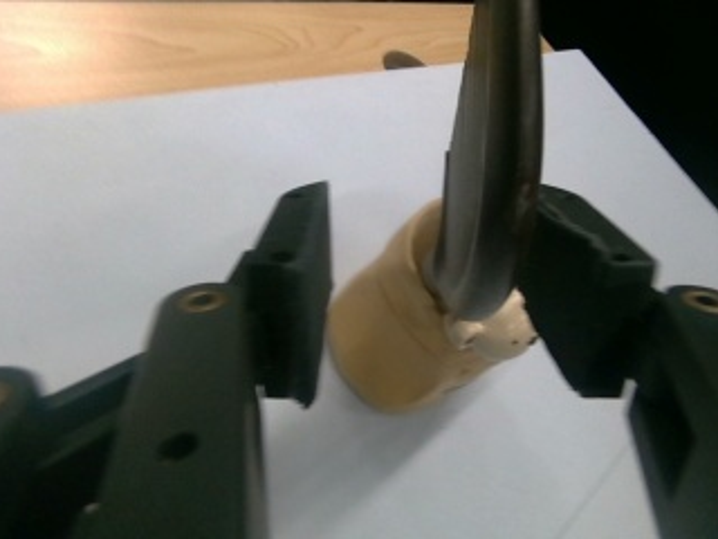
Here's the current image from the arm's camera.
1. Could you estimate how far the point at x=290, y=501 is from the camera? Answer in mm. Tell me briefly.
The depth of the point at x=290, y=501 is 195 mm.
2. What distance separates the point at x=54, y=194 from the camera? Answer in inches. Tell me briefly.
From the viewpoint of this photo, the point at x=54, y=194 is 8.7 in away.
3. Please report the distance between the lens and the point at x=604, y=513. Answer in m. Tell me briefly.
From the viewpoint of this photo, the point at x=604, y=513 is 0.245 m away.
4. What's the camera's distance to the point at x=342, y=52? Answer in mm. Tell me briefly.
The depth of the point at x=342, y=52 is 385 mm.
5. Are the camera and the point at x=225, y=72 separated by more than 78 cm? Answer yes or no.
no
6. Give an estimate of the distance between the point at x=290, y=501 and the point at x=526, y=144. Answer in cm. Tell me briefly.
The estimated distance from the point at x=526, y=144 to the point at x=290, y=501 is 17.4 cm.
